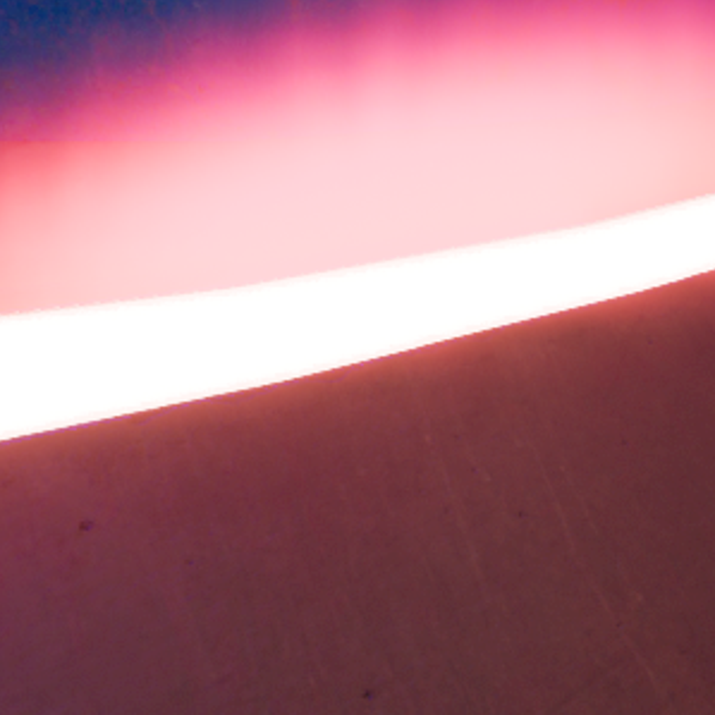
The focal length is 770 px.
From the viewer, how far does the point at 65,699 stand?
3.83 m

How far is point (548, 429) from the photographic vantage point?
584 cm

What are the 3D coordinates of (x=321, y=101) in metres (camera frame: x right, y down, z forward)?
(-0.27, -1.93, 5.53)

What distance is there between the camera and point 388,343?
6.15 metres

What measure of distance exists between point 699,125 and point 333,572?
5.84m

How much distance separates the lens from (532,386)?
5.95 metres

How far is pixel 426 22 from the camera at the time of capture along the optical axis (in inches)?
233

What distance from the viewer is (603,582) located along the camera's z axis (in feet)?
17.7

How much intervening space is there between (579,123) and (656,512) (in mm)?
3474

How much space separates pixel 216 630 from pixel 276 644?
0.34 metres

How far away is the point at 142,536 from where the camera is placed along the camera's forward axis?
170 inches

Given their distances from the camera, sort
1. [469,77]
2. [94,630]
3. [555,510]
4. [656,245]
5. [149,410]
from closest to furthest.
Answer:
[94,630], [149,410], [555,510], [469,77], [656,245]

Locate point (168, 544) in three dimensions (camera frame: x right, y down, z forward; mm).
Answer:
(-1039, 999, 4380)

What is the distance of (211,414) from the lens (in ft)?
15.7

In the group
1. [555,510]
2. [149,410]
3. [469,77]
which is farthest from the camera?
[469,77]

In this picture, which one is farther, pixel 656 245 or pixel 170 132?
pixel 656 245

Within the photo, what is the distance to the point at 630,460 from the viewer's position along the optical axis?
5.98 m

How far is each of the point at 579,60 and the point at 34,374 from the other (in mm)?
5379

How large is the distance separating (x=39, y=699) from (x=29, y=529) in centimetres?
79

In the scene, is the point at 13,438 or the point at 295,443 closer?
the point at 13,438

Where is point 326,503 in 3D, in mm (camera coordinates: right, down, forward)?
(-193, 882, 4931)

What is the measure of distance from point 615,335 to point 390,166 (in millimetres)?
2438

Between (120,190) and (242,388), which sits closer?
(120,190)
